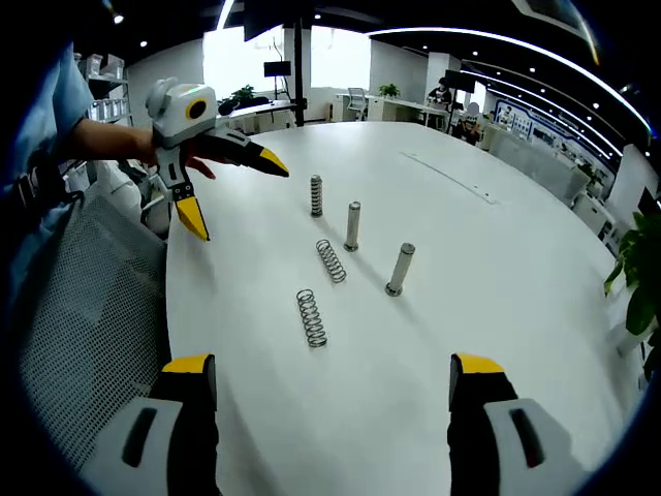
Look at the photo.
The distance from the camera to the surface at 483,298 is 20 cm.
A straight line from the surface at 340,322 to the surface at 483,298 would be 16 cm long.
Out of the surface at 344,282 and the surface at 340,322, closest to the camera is the surface at 340,322.
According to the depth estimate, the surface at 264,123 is 236 cm from the camera.
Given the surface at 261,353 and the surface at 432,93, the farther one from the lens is the surface at 432,93.
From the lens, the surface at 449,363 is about 15 cm away.
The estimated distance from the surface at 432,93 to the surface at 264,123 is 310 cm.
